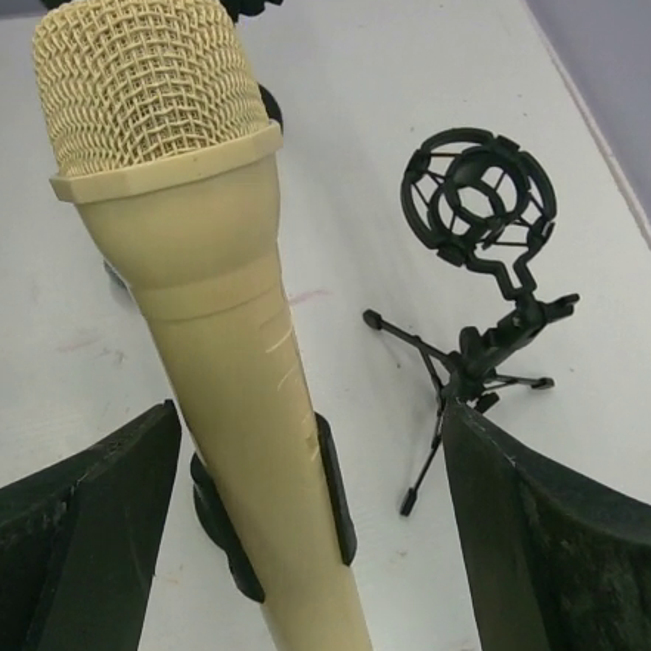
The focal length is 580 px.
1. Which side of centre, left or right, is the only one the cream microphone is absent from?
right
2. Was the camera aimed too far left to have the cream microphone centred?
no
3. Going by the picture, should the small black tripod stand at (x=473, y=383) be shifted right or left to make it less off-centre?
left
